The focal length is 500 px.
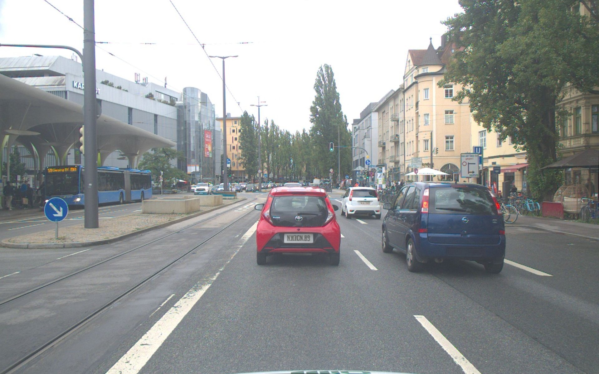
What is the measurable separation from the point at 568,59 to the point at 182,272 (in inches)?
632

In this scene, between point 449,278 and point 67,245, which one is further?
point 67,245

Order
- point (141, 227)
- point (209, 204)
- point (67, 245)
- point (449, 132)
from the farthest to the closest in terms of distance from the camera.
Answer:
point (449, 132) > point (209, 204) > point (141, 227) > point (67, 245)

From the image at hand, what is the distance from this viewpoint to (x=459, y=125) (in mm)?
77271

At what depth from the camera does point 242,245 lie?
12532 millimetres

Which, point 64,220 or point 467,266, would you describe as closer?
point 467,266

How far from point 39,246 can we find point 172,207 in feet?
40.0

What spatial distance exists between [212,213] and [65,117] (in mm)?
15493

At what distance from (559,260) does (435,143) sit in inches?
2723

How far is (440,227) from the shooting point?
27.3 feet

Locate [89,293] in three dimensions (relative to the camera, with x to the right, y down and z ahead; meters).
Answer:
(-3.02, 1.46, 7.09)

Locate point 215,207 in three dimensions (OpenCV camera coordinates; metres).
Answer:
(-5.41, 1.39, 30.76)

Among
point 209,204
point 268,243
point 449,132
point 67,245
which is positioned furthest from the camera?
point 449,132

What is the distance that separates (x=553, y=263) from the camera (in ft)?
33.8

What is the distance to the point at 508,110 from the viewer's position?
85.9ft

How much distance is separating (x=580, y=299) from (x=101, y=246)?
1027 centimetres

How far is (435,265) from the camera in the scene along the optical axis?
9.74m

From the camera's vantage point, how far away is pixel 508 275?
8.77 meters

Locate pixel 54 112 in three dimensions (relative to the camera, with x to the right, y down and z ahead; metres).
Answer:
(-16.82, -4.58, 33.89)

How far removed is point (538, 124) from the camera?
84.7ft

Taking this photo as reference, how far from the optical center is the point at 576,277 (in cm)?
869

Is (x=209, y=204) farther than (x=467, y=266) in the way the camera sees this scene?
Yes

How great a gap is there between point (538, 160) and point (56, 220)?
2298 centimetres
